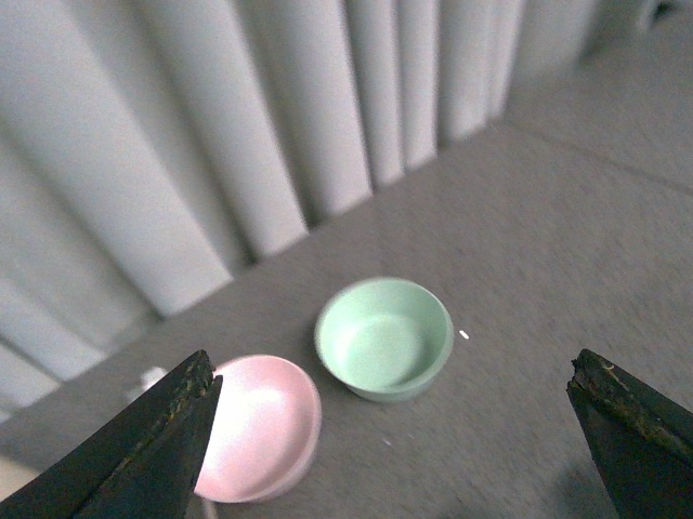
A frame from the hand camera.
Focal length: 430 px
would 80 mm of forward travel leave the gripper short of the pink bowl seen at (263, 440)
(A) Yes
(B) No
(A)

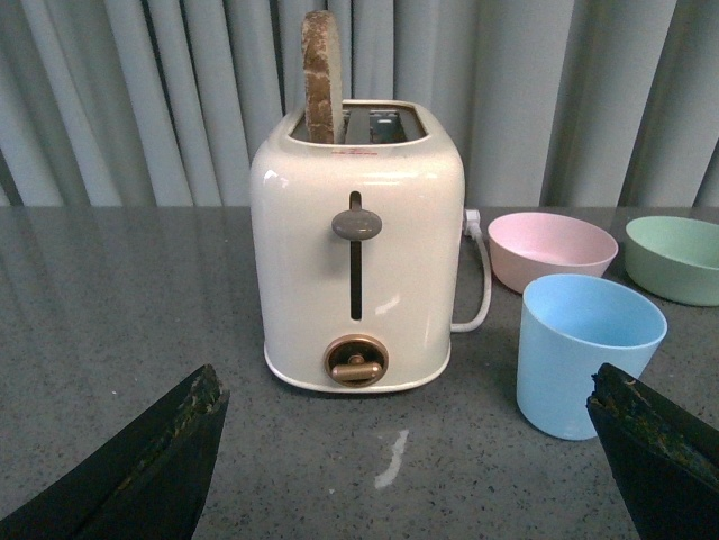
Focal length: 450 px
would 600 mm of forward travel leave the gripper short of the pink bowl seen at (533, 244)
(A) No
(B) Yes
(A)

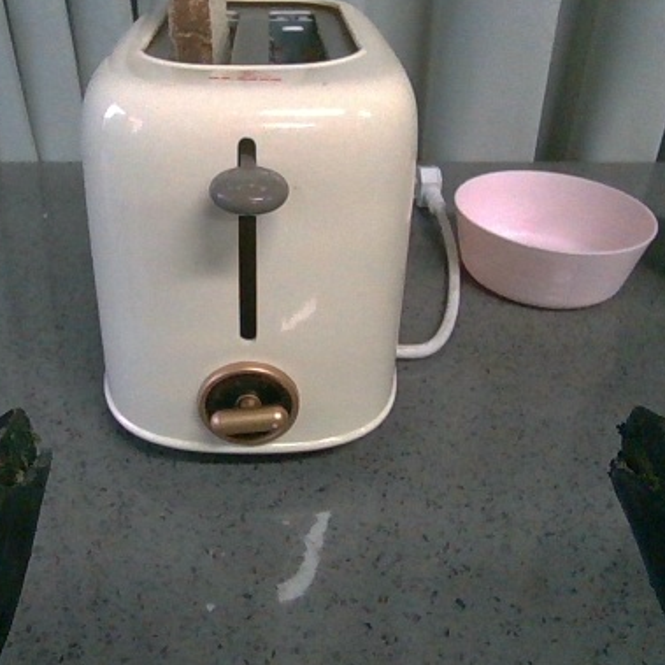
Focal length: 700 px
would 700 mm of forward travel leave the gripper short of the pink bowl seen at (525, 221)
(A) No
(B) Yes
(A)

